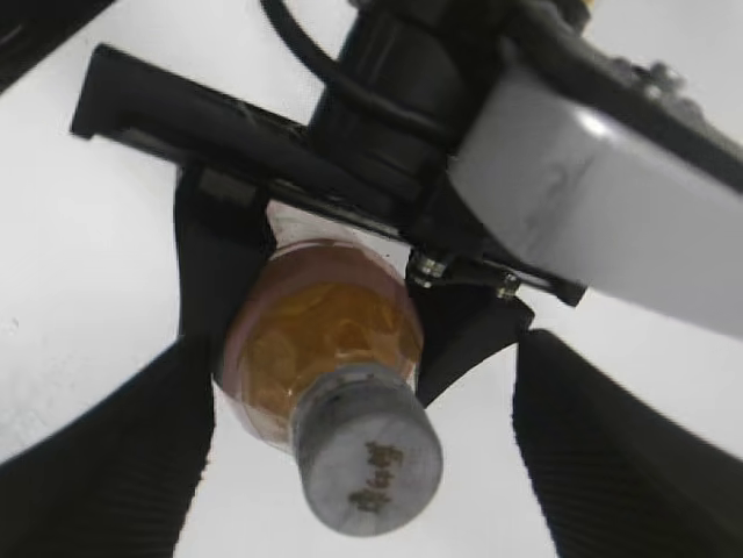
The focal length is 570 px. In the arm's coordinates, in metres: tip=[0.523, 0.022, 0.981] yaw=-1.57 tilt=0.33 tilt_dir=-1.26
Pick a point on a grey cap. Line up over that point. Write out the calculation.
Grey cap: at (367, 448)
Going straight down, the gripper lands at: (369, 377)
Gap right in the picture ≈ -0.004 m
Gap up in the picture ≈ -0.007 m
Picture right, in the arm's axes = (cos(yaw), sin(yaw)) = (cos(-1.57), sin(-1.57)) = (0.001, -1.000)
Picture up, in the arm's axes = (-sin(yaw), cos(yaw)) = (1.000, 0.001)
Move = gap right × picture right + gap up × picture up = -0.004 × (0.001, -1.000) + (-0.007) × (1.000, 0.001) = (-0.007, 0.004) m
Target = tip + move = (0.523, 0.022) + (-0.007, 0.004) = (0.516, 0.026) m
Distance to move = √((-0.007)² + 0.004²) = 0.008 m
Lined up before the move (within 0.02 m)? 0.008 < 0.02, so yes
